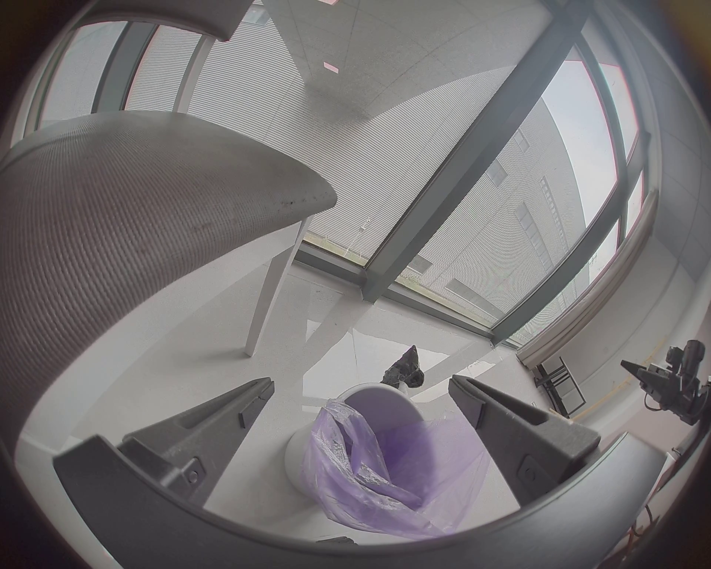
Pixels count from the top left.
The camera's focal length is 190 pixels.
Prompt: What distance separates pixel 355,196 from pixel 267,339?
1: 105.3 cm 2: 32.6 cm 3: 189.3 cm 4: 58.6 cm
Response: 4

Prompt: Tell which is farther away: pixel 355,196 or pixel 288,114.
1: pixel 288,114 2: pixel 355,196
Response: 2

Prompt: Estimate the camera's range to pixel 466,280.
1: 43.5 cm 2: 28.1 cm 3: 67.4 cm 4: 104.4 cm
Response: 4

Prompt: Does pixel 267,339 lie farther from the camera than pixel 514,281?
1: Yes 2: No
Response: 2

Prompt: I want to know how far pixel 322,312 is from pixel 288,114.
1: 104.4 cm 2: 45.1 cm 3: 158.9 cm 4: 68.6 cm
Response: 4

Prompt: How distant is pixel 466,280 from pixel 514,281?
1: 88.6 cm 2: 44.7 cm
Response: 2

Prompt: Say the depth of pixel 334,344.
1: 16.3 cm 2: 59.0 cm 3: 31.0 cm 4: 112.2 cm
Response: 2

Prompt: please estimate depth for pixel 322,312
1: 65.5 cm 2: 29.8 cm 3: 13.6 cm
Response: 1

